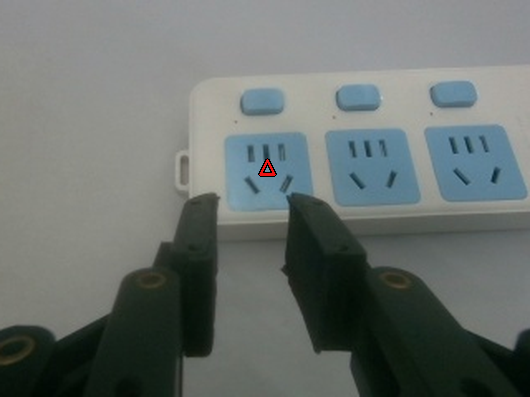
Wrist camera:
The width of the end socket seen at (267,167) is 3.4cm.
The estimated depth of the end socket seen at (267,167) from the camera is 14.8cm.
